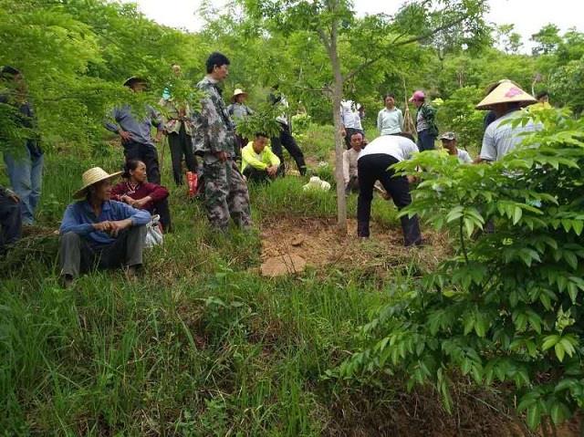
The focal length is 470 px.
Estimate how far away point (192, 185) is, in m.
6.387
